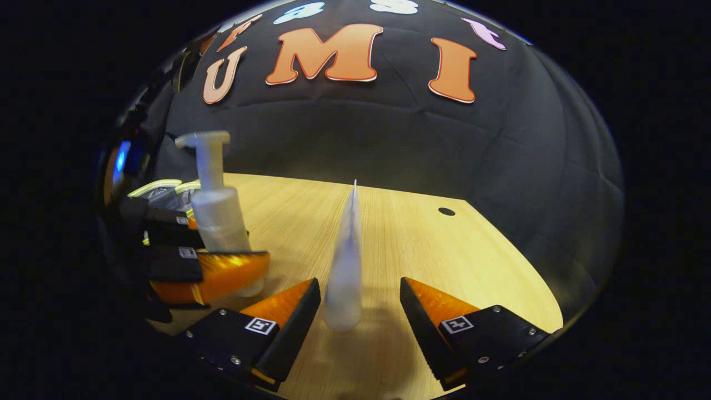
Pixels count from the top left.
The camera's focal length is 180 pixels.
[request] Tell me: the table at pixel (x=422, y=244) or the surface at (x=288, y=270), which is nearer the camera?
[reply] the surface at (x=288, y=270)
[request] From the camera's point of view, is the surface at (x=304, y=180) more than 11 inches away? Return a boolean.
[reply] true
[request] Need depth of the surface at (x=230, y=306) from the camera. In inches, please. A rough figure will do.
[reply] 6 inches
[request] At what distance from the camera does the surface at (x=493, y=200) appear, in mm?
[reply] 559 millimeters
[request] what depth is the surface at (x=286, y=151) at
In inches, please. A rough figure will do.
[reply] 22 inches
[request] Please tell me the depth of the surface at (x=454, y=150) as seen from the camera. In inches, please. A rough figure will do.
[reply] 19 inches
